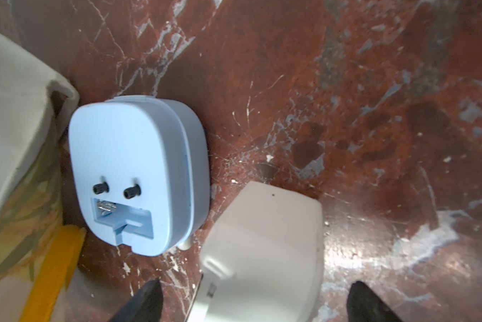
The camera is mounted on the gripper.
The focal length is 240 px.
Query: fingertips to the blue alarm clock under 20 centimetres? Return a boolean.
Result: True
